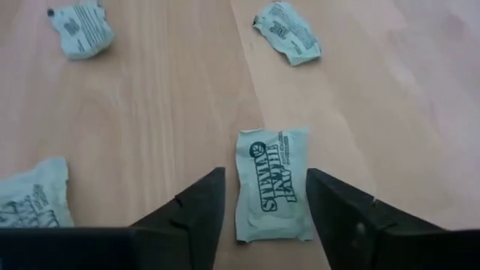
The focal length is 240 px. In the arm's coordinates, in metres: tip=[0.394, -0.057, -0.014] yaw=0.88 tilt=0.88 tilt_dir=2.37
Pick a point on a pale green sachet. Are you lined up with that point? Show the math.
Pale green sachet: pixel (272, 214)
Where the gripper would land if it went straight down: (264, 179)
Gap right in the image ~ 0.004 m
Gap up in the image ~ -0.015 m
Image right, in the arm's axes = (cos(yaw), sin(yaw)) = (cos(0.88), sin(0.88)) = (0.637, 0.771)
Image up, in the arm's axes = (-sin(yaw), cos(yaw)) = (-0.771, 0.637)
Move = gap right * image right + gap up * image up = 0.004 * (0.637, 0.771) + (-0.015) * (-0.771, 0.637) = (0.014, -0.006) m
Target = tip + move = (0.394, -0.057) + (0.014, -0.006) = (0.408, -0.063) m
Distance to move = sqrt(0.014**2 + (-0.006)**2) = 0.015 m
Lined up (within 0.02 m)? 0.015 < 0.02, so yes
